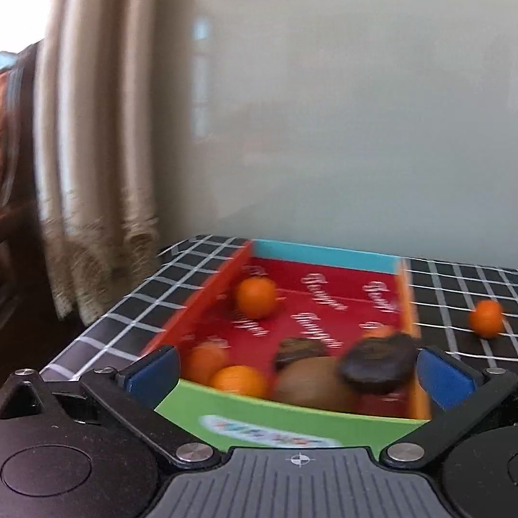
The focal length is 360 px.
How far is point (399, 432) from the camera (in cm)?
16.3
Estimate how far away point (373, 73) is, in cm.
48.3
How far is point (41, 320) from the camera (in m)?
0.561
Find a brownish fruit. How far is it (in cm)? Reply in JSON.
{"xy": [312, 382], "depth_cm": 20.8}
